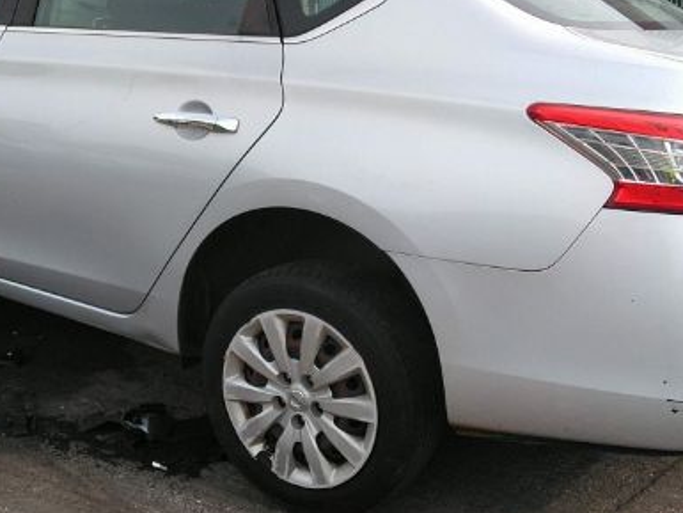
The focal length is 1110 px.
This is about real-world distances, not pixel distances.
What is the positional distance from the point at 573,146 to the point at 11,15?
6.37ft

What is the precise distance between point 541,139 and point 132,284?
135 centimetres

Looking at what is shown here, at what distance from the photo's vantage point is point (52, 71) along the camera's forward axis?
11.0 feet

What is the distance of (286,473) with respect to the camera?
3075mm

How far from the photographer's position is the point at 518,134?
260 cm

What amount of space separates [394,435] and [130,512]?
0.85m

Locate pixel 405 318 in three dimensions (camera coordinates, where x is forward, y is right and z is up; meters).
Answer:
(2.84, 0.16, -0.16)

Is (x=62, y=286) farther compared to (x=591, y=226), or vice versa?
(x=62, y=286)

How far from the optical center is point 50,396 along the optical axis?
392 cm

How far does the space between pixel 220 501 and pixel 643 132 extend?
5.25 feet

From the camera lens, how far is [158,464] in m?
3.44

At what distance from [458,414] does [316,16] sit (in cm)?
110

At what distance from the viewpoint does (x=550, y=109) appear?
2.58m

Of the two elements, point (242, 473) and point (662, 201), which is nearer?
point (662, 201)

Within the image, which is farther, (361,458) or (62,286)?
(62,286)

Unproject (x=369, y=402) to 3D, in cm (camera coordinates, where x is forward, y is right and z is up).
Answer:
(286, 7, -37)

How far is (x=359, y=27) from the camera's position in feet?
9.44

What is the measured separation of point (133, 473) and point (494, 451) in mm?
1147

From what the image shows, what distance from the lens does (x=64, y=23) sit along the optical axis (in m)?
3.42

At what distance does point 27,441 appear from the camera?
11.8 ft

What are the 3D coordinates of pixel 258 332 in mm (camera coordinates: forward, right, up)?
(3035, -230, -209)
